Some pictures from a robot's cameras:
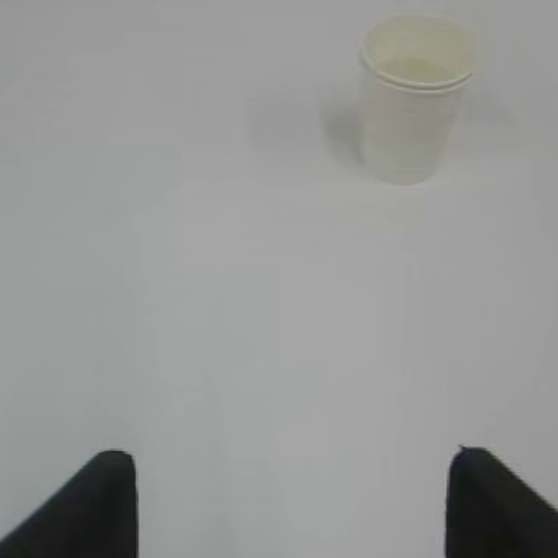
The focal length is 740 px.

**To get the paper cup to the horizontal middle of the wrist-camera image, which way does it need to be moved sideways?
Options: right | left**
left

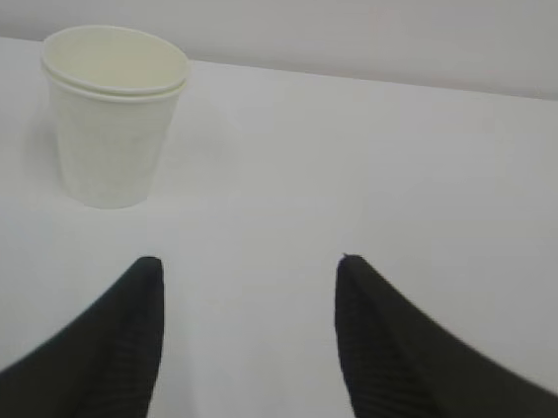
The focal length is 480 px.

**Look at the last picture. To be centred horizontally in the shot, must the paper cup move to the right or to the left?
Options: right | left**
right

